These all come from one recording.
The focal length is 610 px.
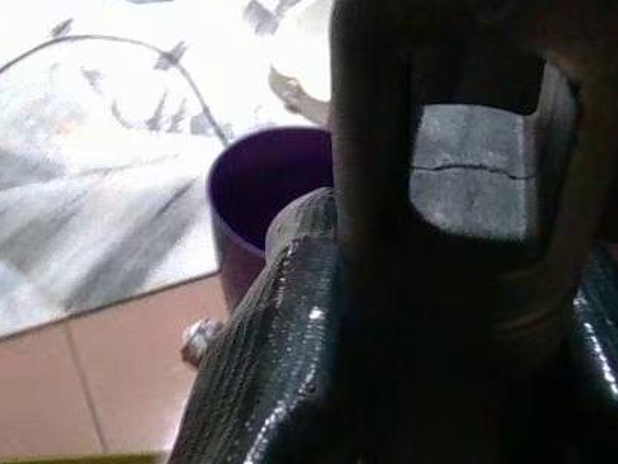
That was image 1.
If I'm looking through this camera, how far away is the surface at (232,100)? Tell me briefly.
142.5 cm from the camera.
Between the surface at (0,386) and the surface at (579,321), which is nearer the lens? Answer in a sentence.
The surface at (579,321) is nearer.
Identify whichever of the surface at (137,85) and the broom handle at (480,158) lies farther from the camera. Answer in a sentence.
It's the surface at (137,85).
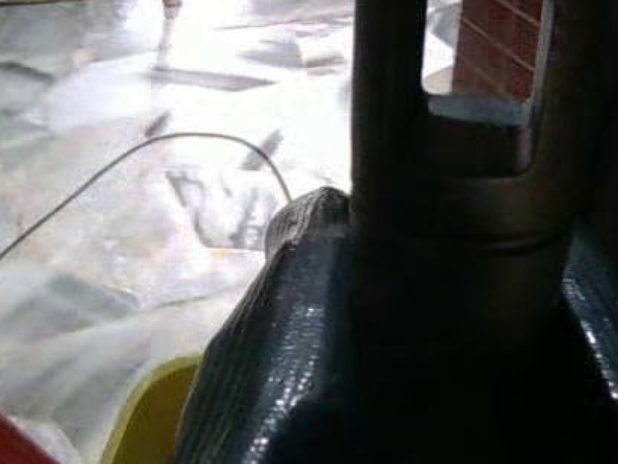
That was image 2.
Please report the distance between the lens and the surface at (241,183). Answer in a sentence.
Its depth is about 129.9 cm.
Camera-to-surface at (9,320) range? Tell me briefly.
Approximately 107.5 cm.
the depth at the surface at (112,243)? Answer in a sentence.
The surface at (112,243) sits about 119.1 cm away.
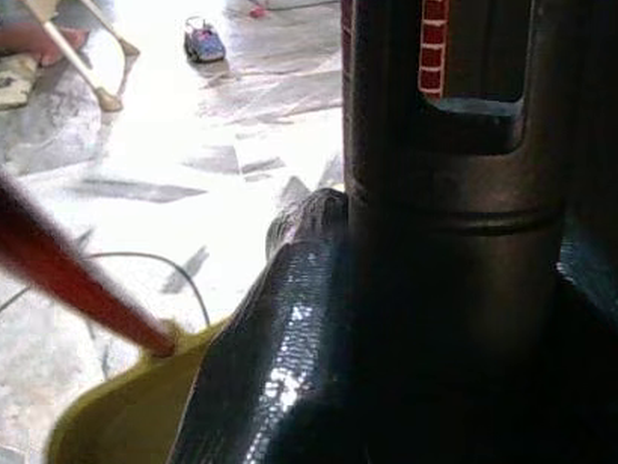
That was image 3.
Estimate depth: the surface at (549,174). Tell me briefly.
Looks like 5.7 cm.
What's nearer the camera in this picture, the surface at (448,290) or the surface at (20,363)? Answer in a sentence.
The surface at (448,290) is the nearer one.
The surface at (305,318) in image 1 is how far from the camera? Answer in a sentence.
The camera is 6.4 cm from the surface at (305,318) in image 1.
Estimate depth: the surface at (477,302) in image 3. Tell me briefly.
Estimated at 6.1 cm.
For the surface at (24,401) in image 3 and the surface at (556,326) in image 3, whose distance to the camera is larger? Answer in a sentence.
That's the surface at (24,401) in image 3.
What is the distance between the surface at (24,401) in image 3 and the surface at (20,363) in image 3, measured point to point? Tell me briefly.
Close to 9.0 cm.
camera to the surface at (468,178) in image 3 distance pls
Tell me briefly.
5.6 cm.
